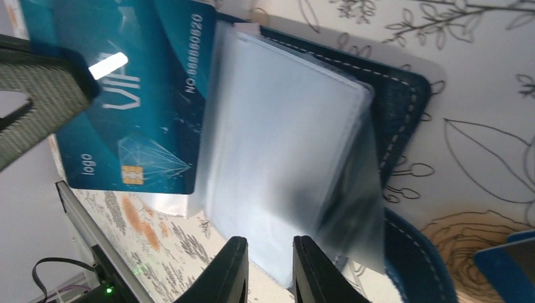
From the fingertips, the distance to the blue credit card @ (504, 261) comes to 6.4cm.
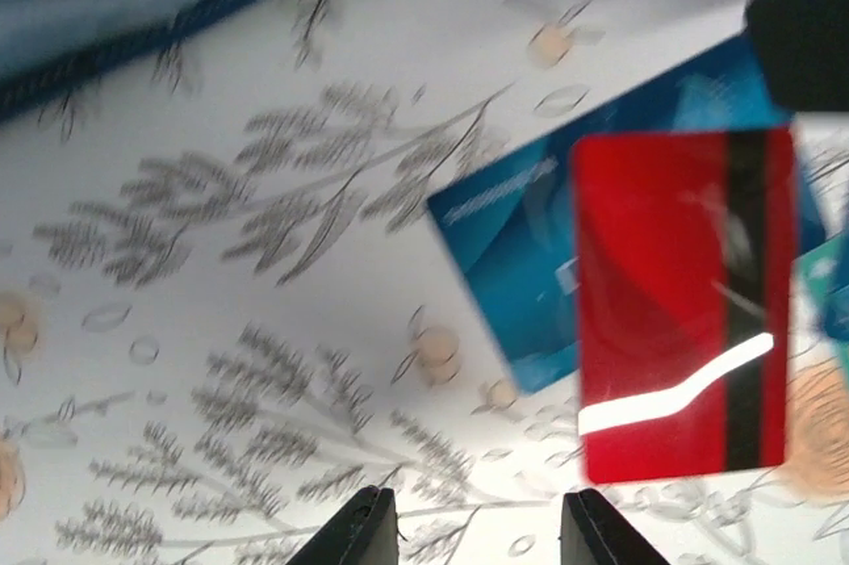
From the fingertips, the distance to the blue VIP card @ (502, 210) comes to 6.9cm.
